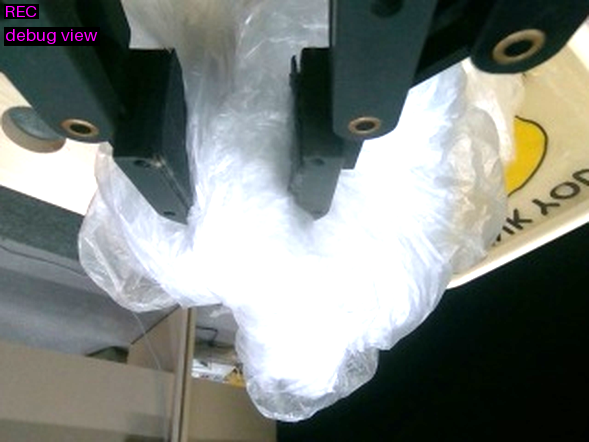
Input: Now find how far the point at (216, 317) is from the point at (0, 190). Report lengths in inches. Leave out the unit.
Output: 41.8
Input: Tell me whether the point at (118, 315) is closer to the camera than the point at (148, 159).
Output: no
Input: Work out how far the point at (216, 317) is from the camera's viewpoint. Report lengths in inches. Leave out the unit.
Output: 76.2
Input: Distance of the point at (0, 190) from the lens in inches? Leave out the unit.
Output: 47.6
